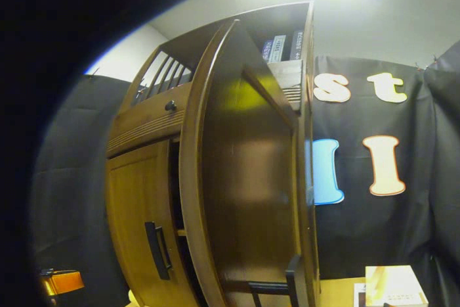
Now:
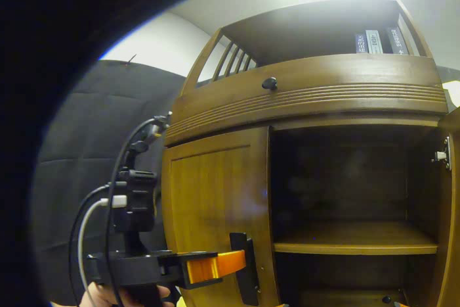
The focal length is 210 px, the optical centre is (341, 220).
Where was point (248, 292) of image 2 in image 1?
[162, 271]
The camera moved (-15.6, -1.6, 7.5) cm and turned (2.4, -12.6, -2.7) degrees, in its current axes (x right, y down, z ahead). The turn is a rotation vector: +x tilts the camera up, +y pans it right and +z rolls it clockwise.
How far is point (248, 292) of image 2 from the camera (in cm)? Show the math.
In image 1: (162, 271)
Lens distortion: too large to triangulate
Depth by eye ≈ 31.4 cm
